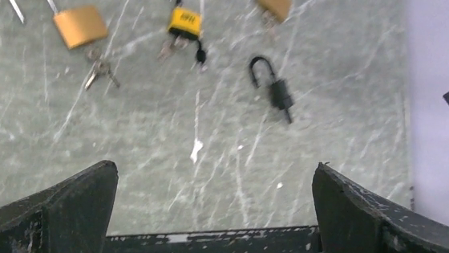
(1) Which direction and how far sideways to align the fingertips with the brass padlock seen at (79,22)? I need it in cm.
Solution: Roughly 19.1 centimeters left for the brass padlock seen at (79,22).
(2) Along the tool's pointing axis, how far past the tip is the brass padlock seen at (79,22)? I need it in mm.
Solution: 306 millimeters in the pointing direction.
